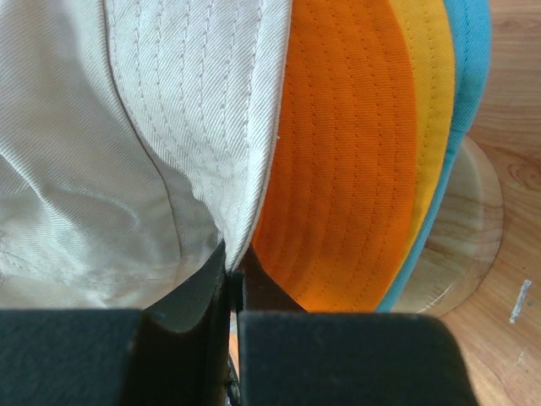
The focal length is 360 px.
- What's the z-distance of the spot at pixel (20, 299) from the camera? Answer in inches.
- 6.0 inches.
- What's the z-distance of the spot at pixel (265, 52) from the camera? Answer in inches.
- 3.8 inches.
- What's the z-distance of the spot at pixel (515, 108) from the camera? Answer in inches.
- 9.2 inches.
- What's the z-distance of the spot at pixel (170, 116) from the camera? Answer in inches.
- 4.5 inches.
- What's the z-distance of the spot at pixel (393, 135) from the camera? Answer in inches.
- 5.0 inches.
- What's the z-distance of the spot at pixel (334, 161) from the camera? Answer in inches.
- 5.1 inches.
